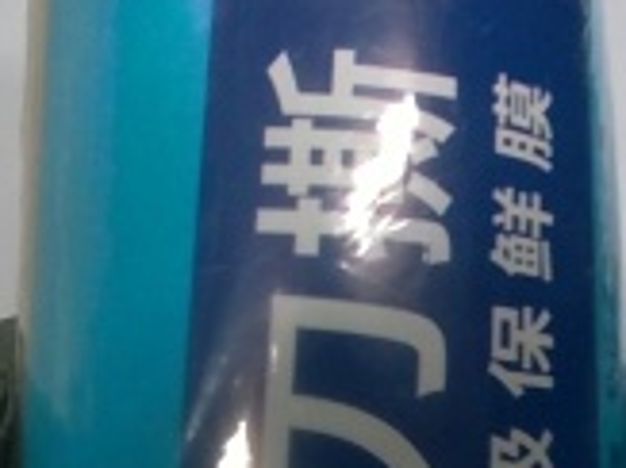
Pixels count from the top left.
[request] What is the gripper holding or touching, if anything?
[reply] No gripper is visible, so can't tell.
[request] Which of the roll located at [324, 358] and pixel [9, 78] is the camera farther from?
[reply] Pixel [9, 78].
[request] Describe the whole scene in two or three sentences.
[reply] A close-up shows a shiny package in dark blue and turquoise, with large pale Chinese characters turned sideways. Bright glare hides part of the lettering. Only thin strips of a pale background and a dark patch at the lower left are visible around it.
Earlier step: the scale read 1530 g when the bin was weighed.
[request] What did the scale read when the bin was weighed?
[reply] 1530 g
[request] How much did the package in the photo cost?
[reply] Can't tell from the photo.
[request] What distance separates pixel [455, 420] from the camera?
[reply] ~5.5 cm.
